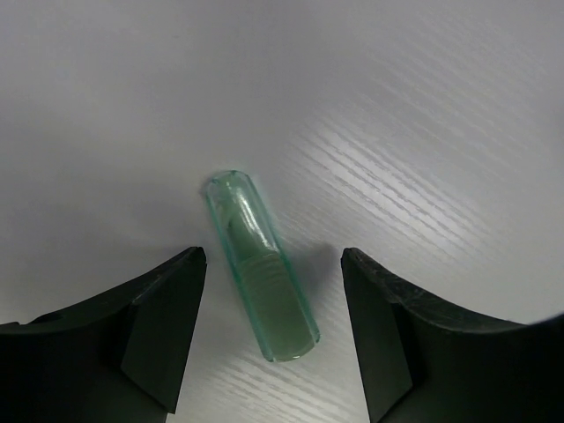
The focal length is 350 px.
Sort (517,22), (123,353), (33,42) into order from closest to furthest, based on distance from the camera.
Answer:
(123,353)
(33,42)
(517,22)

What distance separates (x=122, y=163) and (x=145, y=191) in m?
0.01

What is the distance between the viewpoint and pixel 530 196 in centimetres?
17.1

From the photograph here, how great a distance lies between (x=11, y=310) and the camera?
14.5 cm

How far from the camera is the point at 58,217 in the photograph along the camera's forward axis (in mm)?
144

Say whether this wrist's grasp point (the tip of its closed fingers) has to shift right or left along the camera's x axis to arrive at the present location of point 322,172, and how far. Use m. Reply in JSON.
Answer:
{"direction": "right", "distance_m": 0.023}

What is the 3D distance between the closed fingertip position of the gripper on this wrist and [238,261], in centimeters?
1.6

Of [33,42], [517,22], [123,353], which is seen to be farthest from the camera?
[517,22]

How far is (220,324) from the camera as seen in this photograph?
6.15 inches

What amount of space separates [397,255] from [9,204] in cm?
17.1

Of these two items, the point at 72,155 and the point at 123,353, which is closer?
the point at 123,353

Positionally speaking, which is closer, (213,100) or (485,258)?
(213,100)

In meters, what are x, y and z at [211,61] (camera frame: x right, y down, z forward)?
(-0.032, -0.067, 0.147)

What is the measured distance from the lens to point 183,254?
135mm

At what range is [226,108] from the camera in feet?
0.49

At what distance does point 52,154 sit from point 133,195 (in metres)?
0.04

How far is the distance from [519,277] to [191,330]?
16.1cm

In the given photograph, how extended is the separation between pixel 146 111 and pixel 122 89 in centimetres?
1.3

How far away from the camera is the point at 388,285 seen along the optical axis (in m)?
0.10

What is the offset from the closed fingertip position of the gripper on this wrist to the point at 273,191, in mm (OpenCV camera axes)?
(1, -27, 5)

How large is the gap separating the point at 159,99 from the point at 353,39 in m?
0.09

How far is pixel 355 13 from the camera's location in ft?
0.50

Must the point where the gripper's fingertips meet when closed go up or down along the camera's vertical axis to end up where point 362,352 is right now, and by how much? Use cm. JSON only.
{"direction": "down", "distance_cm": 2.9}

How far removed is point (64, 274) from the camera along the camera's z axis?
0.480ft

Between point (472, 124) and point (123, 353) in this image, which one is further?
point (472, 124)

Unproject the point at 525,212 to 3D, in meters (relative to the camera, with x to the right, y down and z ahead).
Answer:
(0.121, -0.002, 0.171)

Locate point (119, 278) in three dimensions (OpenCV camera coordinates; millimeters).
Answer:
(-72, 27, 149)
